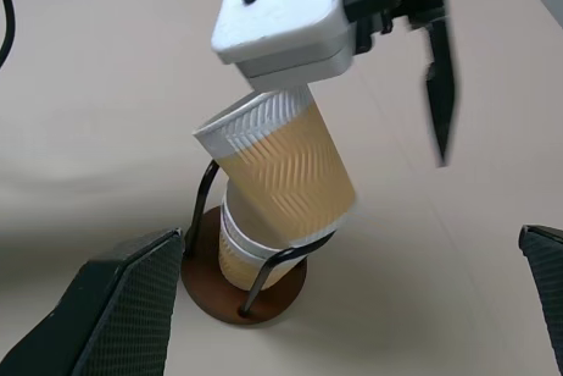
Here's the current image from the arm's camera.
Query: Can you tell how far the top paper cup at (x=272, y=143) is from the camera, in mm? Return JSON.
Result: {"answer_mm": 230}
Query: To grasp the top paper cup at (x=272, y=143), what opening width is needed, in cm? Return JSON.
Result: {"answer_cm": 5.4}
